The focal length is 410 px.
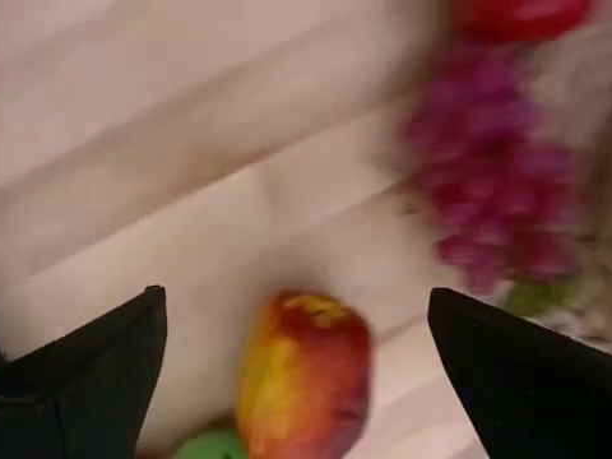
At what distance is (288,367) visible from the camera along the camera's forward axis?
0.19m

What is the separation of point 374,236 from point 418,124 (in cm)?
6.9

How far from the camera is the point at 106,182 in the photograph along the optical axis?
0.20m

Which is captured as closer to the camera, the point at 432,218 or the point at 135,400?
the point at 135,400

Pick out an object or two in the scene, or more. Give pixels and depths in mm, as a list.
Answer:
- red-yellow apple (306, 375): 186 mm

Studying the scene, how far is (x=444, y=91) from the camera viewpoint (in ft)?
0.65

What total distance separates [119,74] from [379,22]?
5.12 inches

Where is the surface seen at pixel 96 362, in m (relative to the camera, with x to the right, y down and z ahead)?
(-0.035, 0.022, 0.065)

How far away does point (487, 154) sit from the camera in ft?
0.64

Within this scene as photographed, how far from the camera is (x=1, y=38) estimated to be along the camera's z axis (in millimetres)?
168

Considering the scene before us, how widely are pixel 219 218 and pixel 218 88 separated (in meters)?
0.07

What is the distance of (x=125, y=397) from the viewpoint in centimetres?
7.7

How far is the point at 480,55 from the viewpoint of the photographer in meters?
0.19

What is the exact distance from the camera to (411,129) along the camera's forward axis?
0.691 feet

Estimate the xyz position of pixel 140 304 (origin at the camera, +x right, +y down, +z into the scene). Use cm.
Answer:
(-3.7, 1.7, 9.0)

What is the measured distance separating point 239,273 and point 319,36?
13.0 cm

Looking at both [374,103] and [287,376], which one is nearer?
[287,376]

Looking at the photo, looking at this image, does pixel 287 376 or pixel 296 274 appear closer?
pixel 287 376
